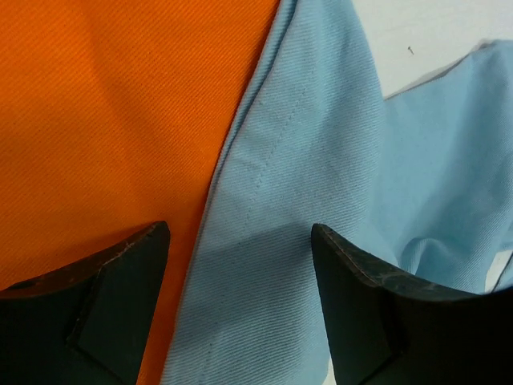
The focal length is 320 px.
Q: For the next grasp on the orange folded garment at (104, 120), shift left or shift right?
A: Left
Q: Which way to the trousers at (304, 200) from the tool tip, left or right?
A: Right
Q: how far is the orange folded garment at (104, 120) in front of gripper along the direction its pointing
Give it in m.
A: 0.016 m
